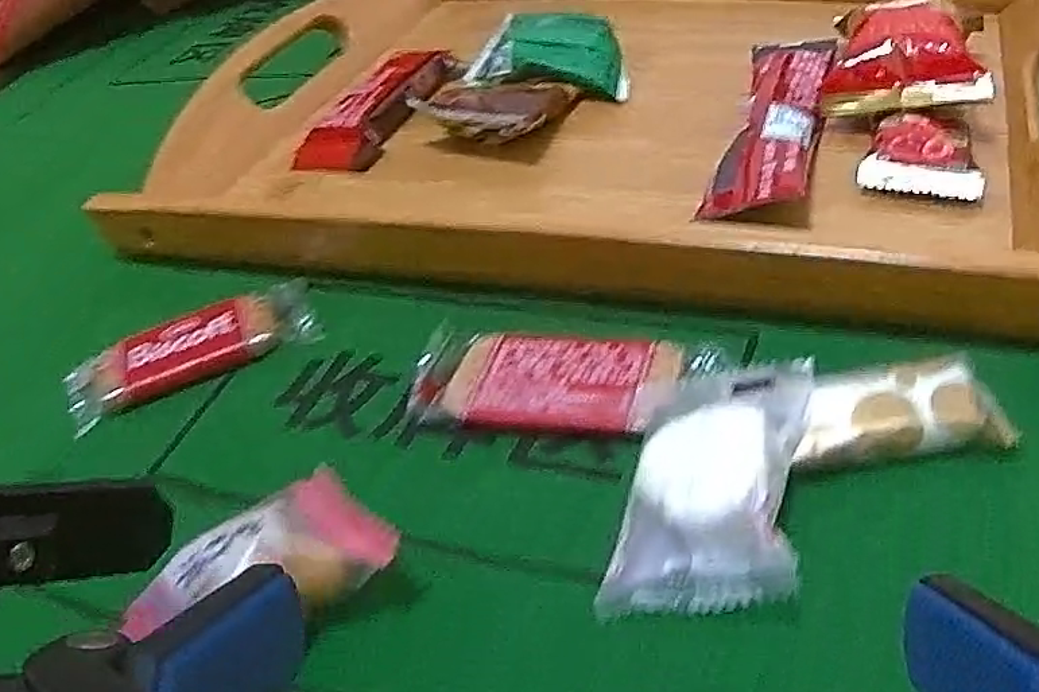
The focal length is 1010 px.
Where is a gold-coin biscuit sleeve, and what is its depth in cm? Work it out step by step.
Location: (906, 408)
Opposite edges: (895, 366), (906, 460)
Span in the image = sqrt((906 - 895)^2 + (460 - 366)^2) = 95 px
Physical span: about 2.4 cm
Distance = focal length * physical span / span in the image = 1010 * 2.4 / 95 = 25.5 cm
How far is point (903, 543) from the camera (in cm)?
22.6
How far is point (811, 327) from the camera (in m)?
0.292
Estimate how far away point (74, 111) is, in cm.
53.0
